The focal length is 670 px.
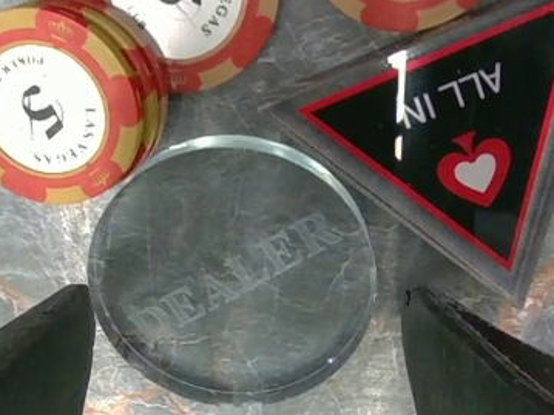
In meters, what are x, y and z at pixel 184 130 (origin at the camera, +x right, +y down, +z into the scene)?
(-0.020, -0.016, 0.141)

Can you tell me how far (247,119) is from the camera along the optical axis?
0.140m

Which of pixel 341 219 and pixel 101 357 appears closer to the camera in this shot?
pixel 341 219

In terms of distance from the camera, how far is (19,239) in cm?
15.2

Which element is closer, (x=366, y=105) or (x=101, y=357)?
(x=366, y=105)

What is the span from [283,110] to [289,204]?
19 millimetres

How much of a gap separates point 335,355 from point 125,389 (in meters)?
0.055

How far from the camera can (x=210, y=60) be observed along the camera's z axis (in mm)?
134

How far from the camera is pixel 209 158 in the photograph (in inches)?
5.33

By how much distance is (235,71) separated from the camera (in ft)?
0.440

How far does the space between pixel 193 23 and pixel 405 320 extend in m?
0.078

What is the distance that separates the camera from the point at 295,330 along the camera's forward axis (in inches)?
5.80

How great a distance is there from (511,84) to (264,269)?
61mm

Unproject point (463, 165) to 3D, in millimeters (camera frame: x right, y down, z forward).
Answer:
(37, -8, 136)

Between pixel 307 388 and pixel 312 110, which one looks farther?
pixel 307 388

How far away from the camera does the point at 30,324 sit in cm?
11.4

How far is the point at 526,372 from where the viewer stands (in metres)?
0.094

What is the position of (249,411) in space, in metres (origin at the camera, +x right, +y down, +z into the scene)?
(-0.007, 0.051, 0.166)

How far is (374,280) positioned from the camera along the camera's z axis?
147mm

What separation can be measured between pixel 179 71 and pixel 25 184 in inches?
1.56

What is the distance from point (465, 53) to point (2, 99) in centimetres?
9.0
